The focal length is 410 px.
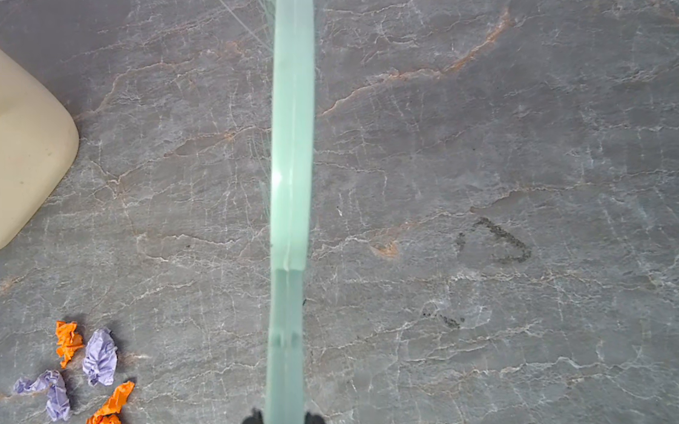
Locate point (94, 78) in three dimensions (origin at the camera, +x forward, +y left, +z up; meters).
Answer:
(0.433, 0.283, 0.144)

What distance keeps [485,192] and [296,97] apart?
0.265 m

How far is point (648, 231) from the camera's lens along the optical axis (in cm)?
31.0

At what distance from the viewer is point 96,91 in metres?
0.427

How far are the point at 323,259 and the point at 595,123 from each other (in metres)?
0.225

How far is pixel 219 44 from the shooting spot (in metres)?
0.418

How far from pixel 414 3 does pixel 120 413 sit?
0.430 m

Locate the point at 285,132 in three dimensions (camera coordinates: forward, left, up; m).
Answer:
(0.096, 0.013, 0.018)

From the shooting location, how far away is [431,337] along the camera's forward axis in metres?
0.307

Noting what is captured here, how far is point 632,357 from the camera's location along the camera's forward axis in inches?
11.40

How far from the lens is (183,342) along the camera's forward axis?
12.98 inches

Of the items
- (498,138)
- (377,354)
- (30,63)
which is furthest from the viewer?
(30,63)

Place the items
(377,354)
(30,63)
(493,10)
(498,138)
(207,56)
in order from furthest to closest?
(30,63)
(207,56)
(493,10)
(498,138)
(377,354)

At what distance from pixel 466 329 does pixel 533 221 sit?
8.9cm

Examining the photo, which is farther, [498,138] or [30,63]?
[30,63]

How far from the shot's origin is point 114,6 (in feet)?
1.517

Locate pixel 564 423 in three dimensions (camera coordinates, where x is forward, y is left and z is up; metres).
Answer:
(0.283, -0.139, -0.125)

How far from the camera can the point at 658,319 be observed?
0.294 meters

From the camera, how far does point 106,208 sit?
0.379 meters

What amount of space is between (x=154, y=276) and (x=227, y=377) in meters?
0.109

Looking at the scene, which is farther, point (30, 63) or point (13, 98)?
point (30, 63)

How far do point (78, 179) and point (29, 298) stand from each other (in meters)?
0.122

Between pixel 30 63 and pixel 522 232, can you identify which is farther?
pixel 30 63
